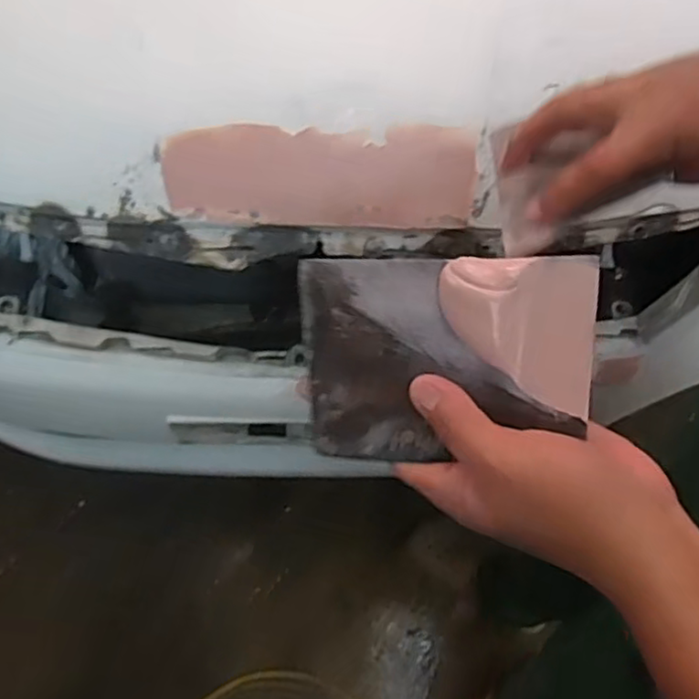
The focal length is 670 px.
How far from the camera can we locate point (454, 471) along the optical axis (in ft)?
1.005

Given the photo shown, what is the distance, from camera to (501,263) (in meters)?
0.304

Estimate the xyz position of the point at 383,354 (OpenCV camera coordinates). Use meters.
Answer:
(0.017, 0.002, 0.329)

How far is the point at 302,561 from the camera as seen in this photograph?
4.559 feet

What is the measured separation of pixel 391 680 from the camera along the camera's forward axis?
1268mm

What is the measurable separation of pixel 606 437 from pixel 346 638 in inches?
44.32

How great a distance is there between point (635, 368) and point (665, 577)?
0.593 m

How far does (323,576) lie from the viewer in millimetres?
1371

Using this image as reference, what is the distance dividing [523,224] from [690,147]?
0.322 ft

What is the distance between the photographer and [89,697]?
1.271 meters

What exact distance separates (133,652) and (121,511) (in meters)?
0.261

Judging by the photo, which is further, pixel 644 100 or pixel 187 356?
pixel 187 356

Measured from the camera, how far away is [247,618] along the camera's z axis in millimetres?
1332

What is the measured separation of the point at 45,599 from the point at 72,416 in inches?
24.48

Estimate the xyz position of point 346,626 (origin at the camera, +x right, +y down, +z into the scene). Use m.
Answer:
(-0.003, 0.526, 1.324)

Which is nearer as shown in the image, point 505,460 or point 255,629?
point 505,460

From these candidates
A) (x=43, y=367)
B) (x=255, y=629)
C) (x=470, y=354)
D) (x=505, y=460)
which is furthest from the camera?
(x=255, y=629)

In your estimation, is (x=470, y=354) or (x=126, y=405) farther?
(x=126, y=405)

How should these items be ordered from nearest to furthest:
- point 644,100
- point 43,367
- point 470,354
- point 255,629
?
point 470,354, point 644,100, point 43,367, point 255,629

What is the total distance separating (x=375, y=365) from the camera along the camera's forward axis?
330mm

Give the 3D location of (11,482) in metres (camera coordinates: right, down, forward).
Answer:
(-0.666, 0.258, 1.370)

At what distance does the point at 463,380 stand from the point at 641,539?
0.328ft

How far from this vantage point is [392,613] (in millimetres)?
1341
